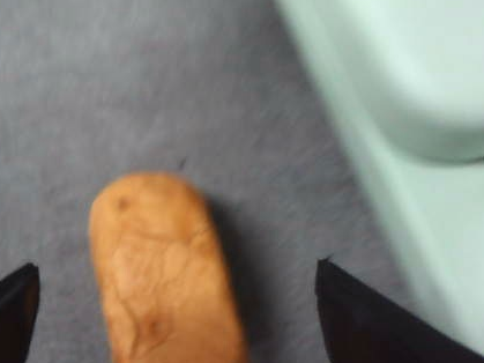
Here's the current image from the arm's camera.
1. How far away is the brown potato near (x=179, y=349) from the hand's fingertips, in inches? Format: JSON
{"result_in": 2.0}
